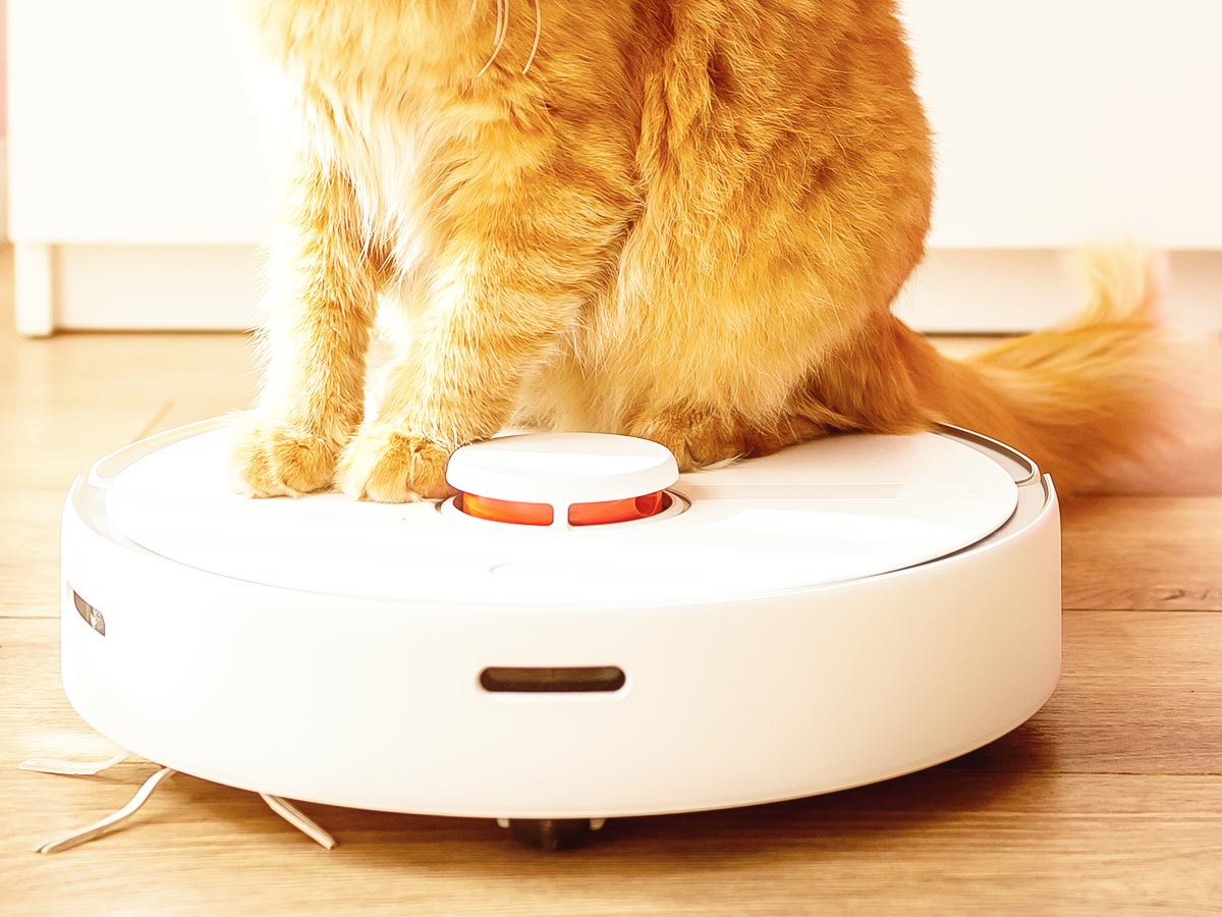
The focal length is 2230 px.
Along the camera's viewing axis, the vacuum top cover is 764 millimetres out.
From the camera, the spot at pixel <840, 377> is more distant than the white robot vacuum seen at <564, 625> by 218 millimetres.
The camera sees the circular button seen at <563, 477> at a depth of 795 millimetres.
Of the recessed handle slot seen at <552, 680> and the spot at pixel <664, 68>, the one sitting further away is the spot at pixel <664, 68>.
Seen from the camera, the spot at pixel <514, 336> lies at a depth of 868 millimetres.
